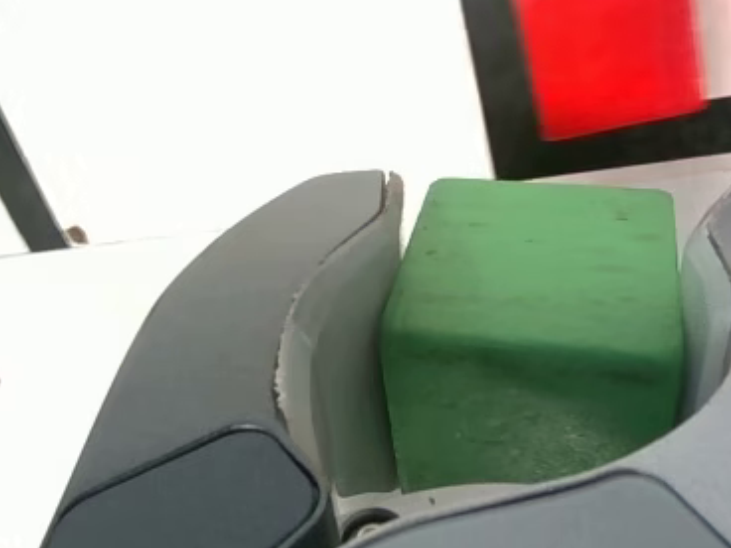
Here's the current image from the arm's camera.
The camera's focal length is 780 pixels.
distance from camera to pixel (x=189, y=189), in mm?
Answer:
283mm.
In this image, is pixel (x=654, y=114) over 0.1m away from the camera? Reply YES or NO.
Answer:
YES.
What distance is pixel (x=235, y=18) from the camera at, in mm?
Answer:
244mm.
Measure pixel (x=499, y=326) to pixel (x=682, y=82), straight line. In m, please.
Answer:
0.11m.
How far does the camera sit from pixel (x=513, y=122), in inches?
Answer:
10in.
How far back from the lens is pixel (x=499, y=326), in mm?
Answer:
104mm.
